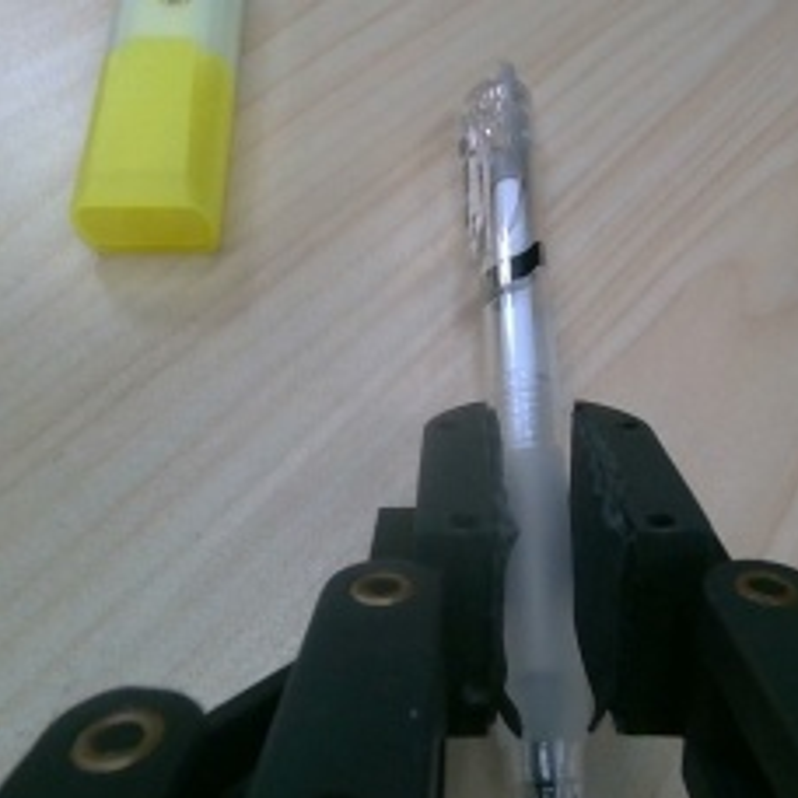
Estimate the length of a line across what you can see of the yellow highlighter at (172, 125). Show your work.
Real size ~ 2.4 cm
Endpoints: (92, 119), (232, 131)
Size in the image = sqrt((232 - 92)**2 + (131 - 119)**2) = 141 px
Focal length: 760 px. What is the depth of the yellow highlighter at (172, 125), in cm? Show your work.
Depth = focal length * real size / size in the image = 760 * 2.4 / 141 = 12.9 cm
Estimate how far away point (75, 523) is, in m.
0.110
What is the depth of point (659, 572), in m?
0.075
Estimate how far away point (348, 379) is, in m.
0.127
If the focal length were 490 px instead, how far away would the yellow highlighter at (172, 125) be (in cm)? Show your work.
Depth = focal length * real size / size in the image = 490 * 2.4 / 141 = 8.3 cm
